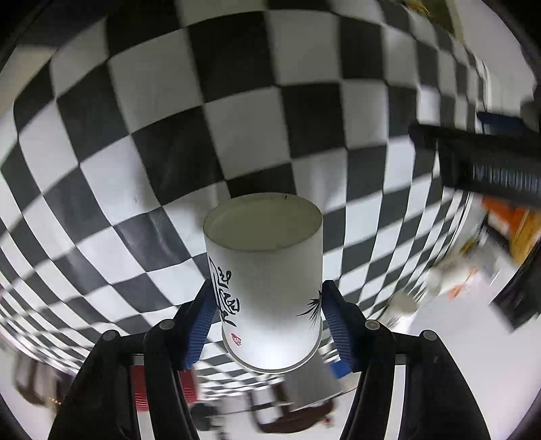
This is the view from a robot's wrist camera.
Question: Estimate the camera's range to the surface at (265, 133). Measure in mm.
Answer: 122

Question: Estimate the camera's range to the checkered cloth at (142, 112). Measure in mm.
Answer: 89

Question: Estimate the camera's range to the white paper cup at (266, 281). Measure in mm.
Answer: 86

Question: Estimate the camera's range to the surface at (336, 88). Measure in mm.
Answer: 113

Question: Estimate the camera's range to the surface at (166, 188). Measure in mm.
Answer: 122

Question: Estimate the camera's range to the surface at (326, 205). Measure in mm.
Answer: 171

